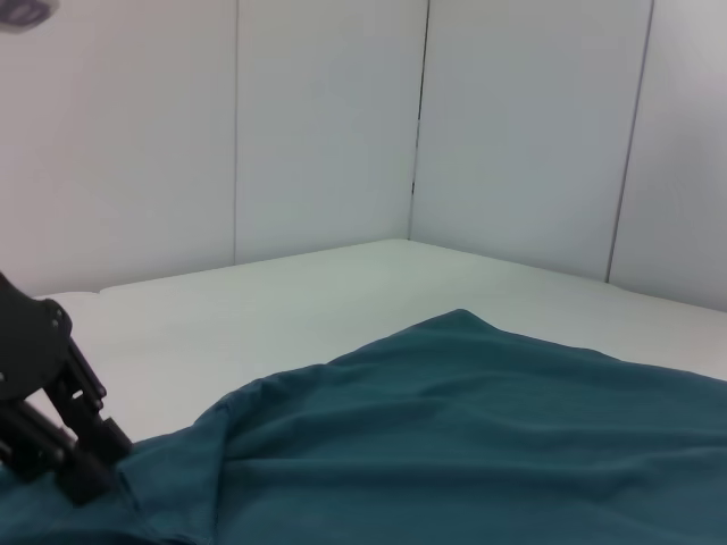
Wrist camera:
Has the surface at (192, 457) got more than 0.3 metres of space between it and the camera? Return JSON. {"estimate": true}
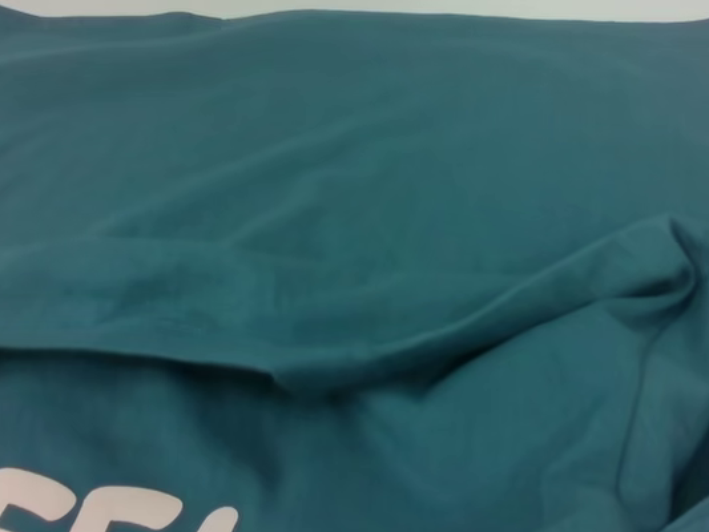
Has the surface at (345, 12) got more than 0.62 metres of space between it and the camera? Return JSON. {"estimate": false}
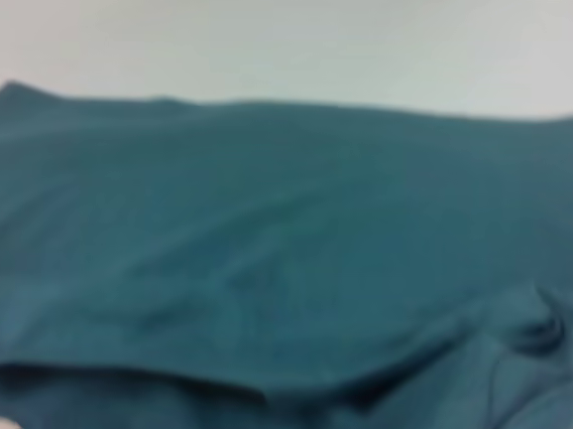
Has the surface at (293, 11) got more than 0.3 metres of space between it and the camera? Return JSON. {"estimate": true}
